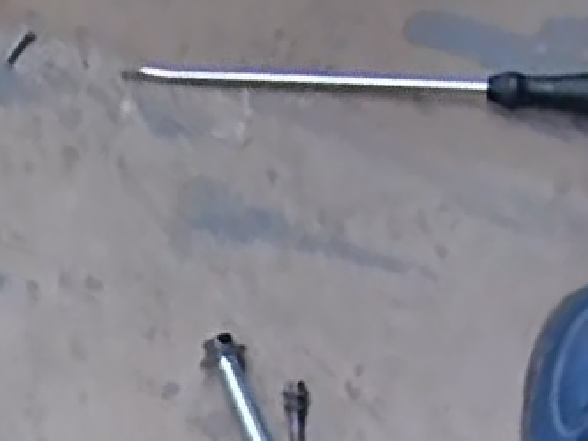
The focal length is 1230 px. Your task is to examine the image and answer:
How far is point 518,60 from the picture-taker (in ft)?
2.134

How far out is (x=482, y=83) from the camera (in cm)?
65.0

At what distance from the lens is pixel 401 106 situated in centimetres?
66.1

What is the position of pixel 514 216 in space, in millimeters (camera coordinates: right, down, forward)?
(118, -2, 651)

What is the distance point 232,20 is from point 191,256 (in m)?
0.135

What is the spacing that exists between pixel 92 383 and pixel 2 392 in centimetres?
4.6

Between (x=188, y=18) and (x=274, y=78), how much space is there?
0.063 m

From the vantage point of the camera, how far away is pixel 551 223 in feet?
2.115

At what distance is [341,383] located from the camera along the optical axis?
62.4cm

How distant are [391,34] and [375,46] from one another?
1.1cm

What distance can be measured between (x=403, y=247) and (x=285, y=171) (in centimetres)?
7.5

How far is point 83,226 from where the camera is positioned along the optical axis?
2.166 ft

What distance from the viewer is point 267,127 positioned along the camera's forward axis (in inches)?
26.14

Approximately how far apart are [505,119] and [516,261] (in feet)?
0.251

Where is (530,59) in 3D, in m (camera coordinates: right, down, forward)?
(0.126, -0.086, 0.650)

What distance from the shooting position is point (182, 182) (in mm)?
657

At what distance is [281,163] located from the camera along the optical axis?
65.8cm

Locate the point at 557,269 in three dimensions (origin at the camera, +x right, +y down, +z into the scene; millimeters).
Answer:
(139, 26, 640)
